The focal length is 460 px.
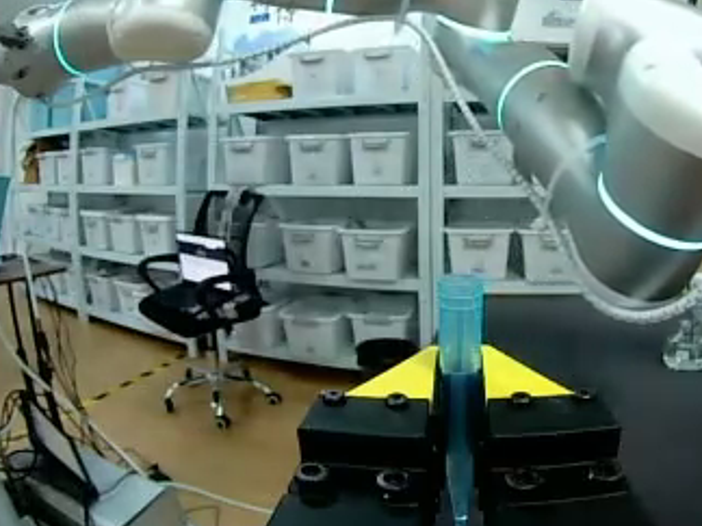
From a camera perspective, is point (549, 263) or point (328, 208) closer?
point (549, 263)

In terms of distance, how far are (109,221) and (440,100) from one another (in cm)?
224.3

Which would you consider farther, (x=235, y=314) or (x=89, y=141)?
(x=89, y=141)

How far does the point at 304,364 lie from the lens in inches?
96.88

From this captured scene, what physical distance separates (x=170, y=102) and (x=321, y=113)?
0.923 metres

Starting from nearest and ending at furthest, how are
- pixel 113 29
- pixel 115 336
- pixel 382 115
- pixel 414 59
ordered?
pixel 113 29 → pixel 414 59 → pixel 382 115 → pixel 115 336

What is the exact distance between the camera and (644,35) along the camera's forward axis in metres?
0.245

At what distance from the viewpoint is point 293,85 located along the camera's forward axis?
2.125 m

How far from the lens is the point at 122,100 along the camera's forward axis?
8.566 feet

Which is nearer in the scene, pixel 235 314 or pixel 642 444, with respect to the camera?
pixel 642 444

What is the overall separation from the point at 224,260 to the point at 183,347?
3.608ft

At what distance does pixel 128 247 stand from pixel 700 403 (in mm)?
2930

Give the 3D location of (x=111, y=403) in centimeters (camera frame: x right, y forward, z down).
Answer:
(-115.8, 188.7, 69.2)

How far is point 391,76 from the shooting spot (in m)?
1.968

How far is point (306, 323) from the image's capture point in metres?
2.205

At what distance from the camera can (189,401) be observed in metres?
1.989

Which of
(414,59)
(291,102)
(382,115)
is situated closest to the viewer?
(414,59)

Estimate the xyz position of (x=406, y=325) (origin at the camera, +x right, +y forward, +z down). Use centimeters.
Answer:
(25.0, 213.1, 29.5)

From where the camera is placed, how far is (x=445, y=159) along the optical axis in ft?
6.479

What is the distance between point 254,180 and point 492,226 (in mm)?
1164

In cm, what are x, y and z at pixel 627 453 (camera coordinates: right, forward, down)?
(20.3, 29.1, 16.2)

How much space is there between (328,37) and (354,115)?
597 millimetres

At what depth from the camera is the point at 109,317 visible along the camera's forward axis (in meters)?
2.878
